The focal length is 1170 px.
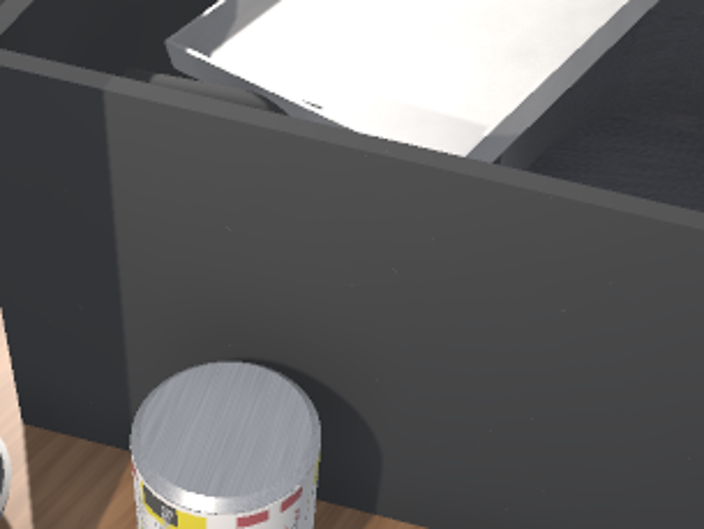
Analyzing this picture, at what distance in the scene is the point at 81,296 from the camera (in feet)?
1.693

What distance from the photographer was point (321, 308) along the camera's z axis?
481 millimetres

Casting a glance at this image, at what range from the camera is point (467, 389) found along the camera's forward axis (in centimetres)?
49.1

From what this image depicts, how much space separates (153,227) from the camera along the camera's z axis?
475mm

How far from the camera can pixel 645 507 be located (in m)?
0.512

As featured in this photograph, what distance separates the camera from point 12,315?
538 mm

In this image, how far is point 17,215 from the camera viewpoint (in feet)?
1.613

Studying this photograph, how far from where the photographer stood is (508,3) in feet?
1.816

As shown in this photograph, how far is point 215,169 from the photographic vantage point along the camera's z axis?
1.459 ft
